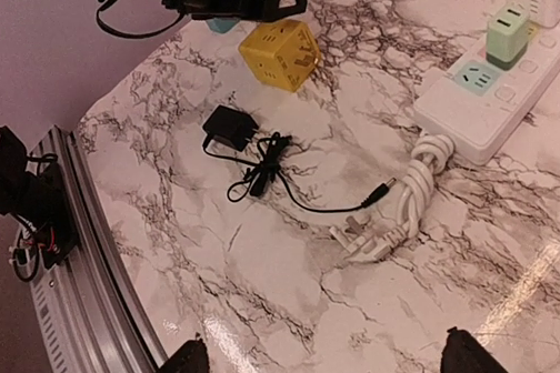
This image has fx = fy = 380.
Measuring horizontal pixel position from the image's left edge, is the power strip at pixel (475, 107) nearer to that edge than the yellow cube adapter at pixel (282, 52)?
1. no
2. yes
1
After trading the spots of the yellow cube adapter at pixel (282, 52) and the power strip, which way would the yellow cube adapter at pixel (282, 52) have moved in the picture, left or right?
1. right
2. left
1
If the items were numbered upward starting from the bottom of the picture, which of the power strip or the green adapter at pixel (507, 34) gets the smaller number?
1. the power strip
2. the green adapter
1
